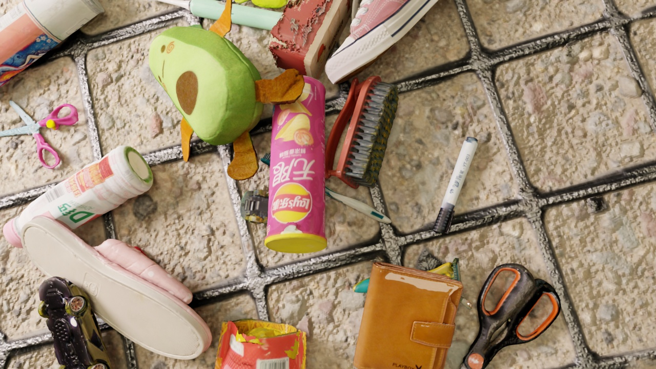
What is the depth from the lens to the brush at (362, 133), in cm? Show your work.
Opposite edges: (378, 76), (348, 185)
Physical size parallel to the image plane ≈ 14.4 cm
Apparent size = sqrt((378 - 348)^2 + (185 - 76)^2) = 113 px
Focal length ≈ 470 px
Distance from the camera = focal length * physical size / apparent size = 470 * 14.4 / 113 = 59.9 cm
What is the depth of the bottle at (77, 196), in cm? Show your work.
Opposite edges: (4, 237), (145, 161)
Physical size parallel to the image plane ≈ 21.2 cm
Apparent size = sqrt((145 - 4)^2 + (237 - 161)^2) = 160 px
Distance from the camera = focal length * physical size / apparent size = 470 * 21.2 / 160 = 62.3 cm
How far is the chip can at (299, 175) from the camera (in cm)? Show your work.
Opposite edges: (303, 76), (303, 252)
Physical size parallel to the image plane ≈ 21.5 cm
Apparent size = 252 - 76 = 176 px
Distance from the camera = focal length * physical size / apparent size = 470 * 21.5 / 176 = 57.4 cm
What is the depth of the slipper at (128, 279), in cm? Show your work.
Opposite edges: (34, 218), (205, 350)
Physical size parallel to the image plane ≈ 26.7 cm
Apparent size = sqrt((205 - 34)^2 + (350 - 218)^2) = 216 px
Distance from the camera = focal length * physical size / apparent size = 470 * 26.7 / 216 = 58.1 cm
